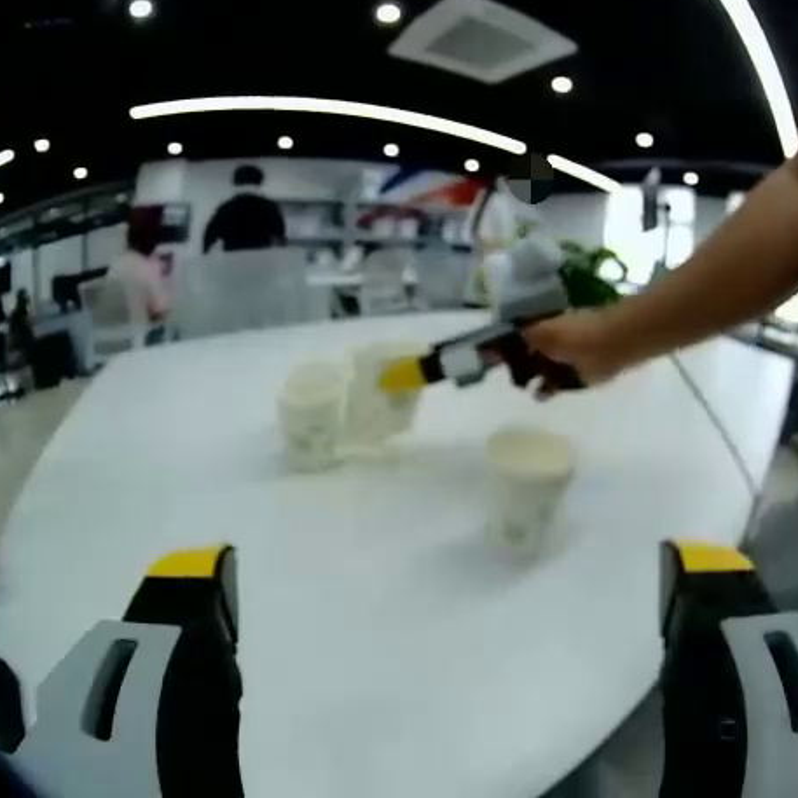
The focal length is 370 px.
> How broad is the white paper cup at pixel (529, 458)?
A: 359 mm
B: 98 mm
C: 187 mm
D: 51 mm
D
> Guess how far the white paper cup at pixel (529, 458) is from the lens.
A: 40 mm
B: 138 mm
C: 74 mm
D: 256 mm
D
